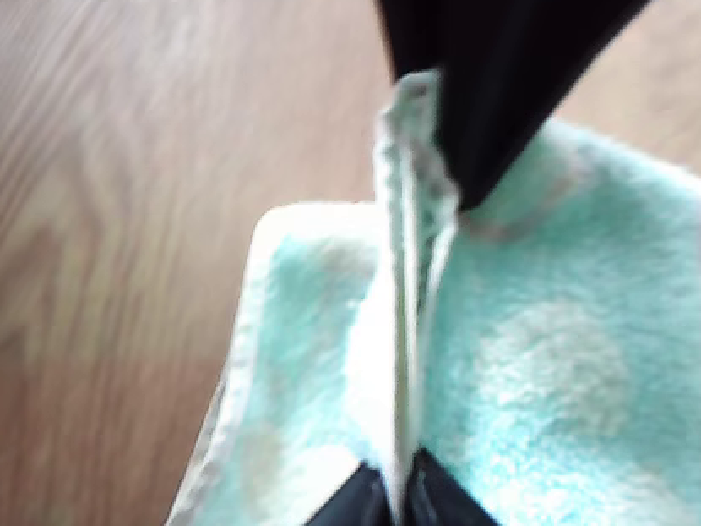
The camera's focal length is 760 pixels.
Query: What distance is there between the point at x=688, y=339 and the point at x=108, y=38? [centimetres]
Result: Around 21.4 cm, point to point.
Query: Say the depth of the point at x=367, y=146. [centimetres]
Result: Its depth is about 25.0 cm.
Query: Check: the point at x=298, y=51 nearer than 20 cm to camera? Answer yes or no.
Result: No.
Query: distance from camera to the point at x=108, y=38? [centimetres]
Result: The depth is 27.4 cm.
